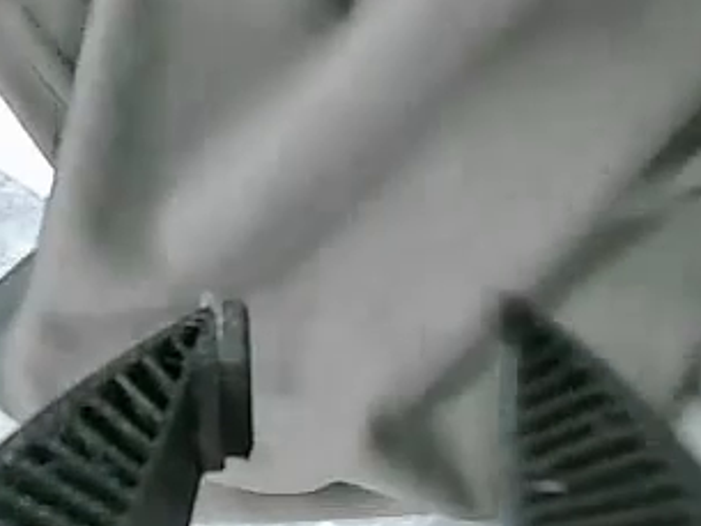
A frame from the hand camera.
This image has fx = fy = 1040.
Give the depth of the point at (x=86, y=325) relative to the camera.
24.7 cm, roughly.
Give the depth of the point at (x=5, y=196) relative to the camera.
27.2 cm, roughly.
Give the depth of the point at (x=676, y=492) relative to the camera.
9.7 cm, roughly.
